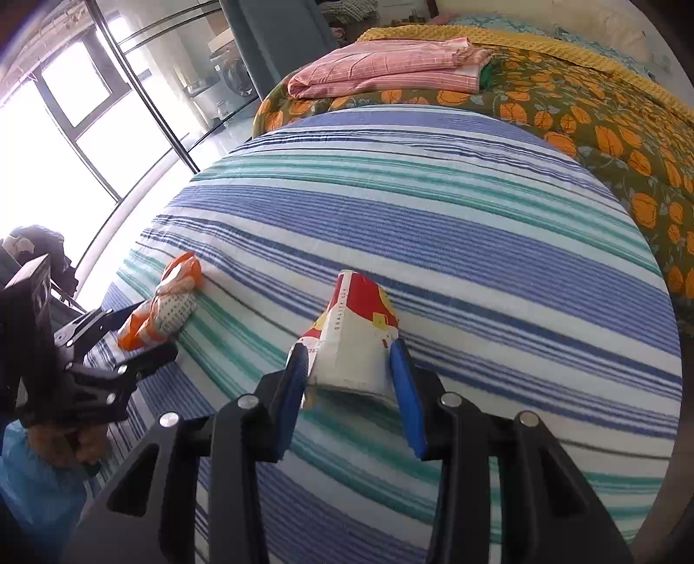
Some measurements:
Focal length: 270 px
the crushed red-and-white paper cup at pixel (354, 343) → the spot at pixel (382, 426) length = 2.0 inches.
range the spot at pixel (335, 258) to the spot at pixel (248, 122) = 88.4 inches.
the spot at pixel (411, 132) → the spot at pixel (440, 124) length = 1.6 inches.
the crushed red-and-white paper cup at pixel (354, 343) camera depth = 4.5 inches.
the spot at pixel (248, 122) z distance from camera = 70.6 inches.
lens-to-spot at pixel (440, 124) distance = 10.4 inches.
